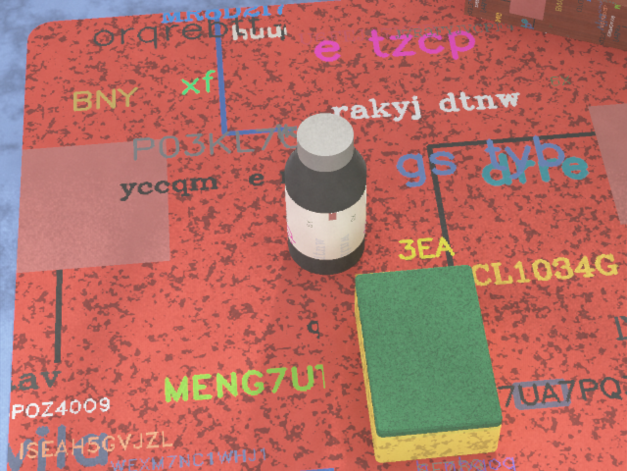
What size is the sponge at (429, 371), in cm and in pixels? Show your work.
True size ≈ 10.3 cm
Endpoints: (415, 269), (441, 457)
Size in the image = √((441 − 415)² + (457 − 269)²) = 190 px
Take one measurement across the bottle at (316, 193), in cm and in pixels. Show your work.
True size ≈ 4.4 cm
Endpoints: (285, 193), (365, 193)
Size in the image = 365 − 285 = 80 px
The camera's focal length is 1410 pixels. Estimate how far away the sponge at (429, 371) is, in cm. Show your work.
Depth = focal length × true size ÷ size in the image = 1410 × 10.3 ÷ 190 = 76.4 cm
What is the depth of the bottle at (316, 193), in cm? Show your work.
Depth = focal length × true size ÷ size in the image = 1410 × 4.4 ÷ 80 = 77.6 cm
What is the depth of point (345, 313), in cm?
78.9
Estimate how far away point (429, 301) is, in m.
0.752
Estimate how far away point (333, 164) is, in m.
0.739
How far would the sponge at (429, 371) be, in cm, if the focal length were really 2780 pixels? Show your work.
Depth = focal length × true size ÷ size in the image = 2780 × 10.3 ÷ 190 = 150.7 cm
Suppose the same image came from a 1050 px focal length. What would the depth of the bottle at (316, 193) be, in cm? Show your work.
Depth = focal length × true size ÷ size in the image = 1050 × 4.4 ÷ 80 = 57.8 cm
